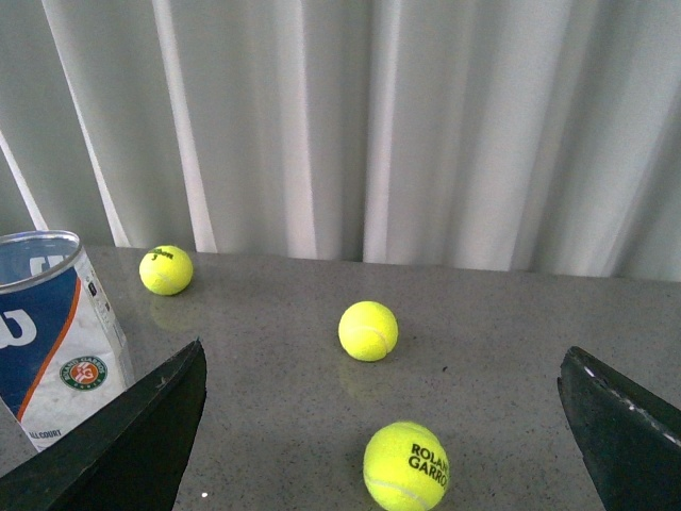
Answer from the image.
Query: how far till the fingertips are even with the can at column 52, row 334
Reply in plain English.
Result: Measured along the approach axis, the fingertips are short of the can at column 52, row 334 by 12.6 centimetres.
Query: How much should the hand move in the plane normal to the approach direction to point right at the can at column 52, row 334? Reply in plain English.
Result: To center the can at column 52, row 334 on the tool axis, the gripper moves 18.7 centimetres to the left and 10.0 centimetres down.
